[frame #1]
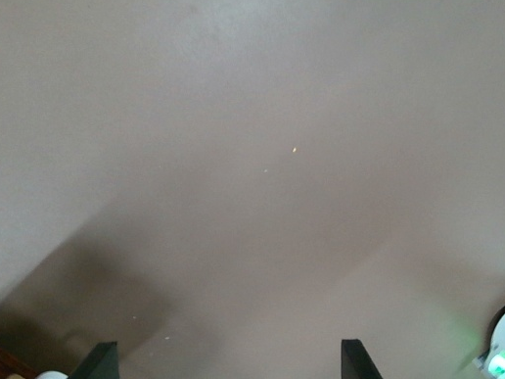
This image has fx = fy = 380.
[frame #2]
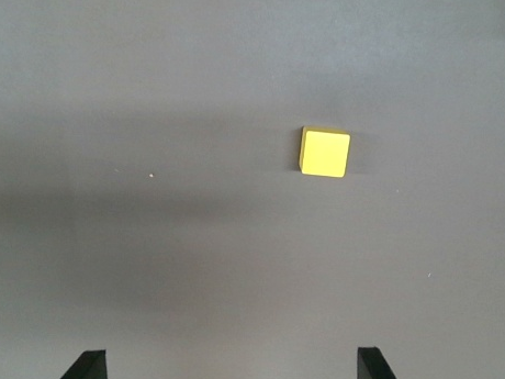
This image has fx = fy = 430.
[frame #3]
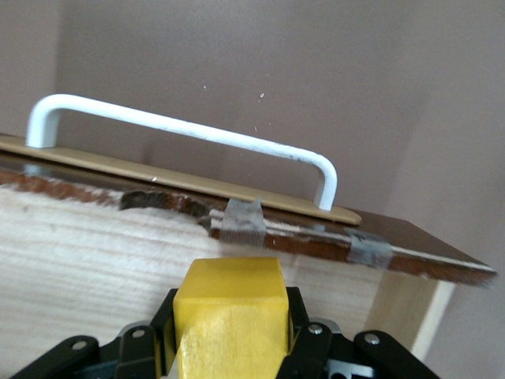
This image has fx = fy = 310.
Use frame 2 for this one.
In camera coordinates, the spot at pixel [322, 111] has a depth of 51.6 centimeters.
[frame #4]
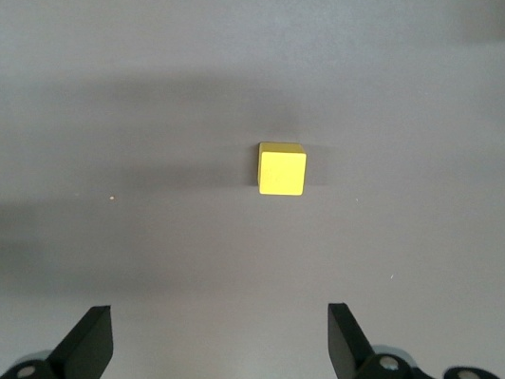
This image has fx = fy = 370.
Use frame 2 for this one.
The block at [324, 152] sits 48.5 centimeters from the camera.
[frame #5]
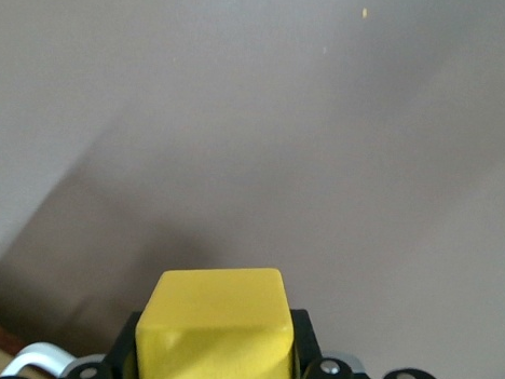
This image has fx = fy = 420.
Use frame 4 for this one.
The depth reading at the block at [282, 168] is 41.6 centimeters.
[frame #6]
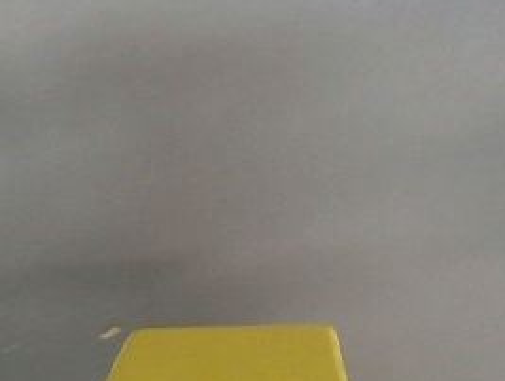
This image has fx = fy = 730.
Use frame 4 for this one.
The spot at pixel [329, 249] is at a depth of 50.3 centimeters.
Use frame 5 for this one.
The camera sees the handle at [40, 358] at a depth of 26.9 centimeters.
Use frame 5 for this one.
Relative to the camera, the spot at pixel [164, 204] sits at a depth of 39.4 centimeters.
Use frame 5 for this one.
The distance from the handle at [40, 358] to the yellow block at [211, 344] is 19.5 centimeters.
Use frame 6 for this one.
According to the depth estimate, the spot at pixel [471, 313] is 31.9 centimeters from the camera.
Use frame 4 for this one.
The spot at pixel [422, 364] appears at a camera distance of 57.7 centimeters.
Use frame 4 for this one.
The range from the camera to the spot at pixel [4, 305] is 52.5 centimeters.
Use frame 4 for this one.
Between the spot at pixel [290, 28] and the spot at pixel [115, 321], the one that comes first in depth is the spot at pixel [290, 28].
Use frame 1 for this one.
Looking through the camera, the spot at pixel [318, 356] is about 58.0 centimeters away.
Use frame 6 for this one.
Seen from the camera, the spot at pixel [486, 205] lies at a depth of 30.4 centimeters.
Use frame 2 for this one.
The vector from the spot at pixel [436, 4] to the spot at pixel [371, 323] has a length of 41.5 centimeters.
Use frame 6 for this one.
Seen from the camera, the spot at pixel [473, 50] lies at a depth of 28.4 centimeters.
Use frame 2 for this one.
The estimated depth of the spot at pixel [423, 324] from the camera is 58.8 centimeters.
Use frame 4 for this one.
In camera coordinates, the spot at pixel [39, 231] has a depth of 48.5 centimeters.
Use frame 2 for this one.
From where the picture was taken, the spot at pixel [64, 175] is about 55.2 centimeters away.
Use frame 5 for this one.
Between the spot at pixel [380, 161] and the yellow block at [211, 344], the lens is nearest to the yellow block at [211, 344].
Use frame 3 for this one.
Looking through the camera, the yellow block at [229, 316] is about 12.9 centimeters away.
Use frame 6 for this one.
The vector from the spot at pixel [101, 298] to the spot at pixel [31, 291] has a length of 3.0 centimeters.
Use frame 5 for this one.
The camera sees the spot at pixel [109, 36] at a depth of 35.0 centimeters.
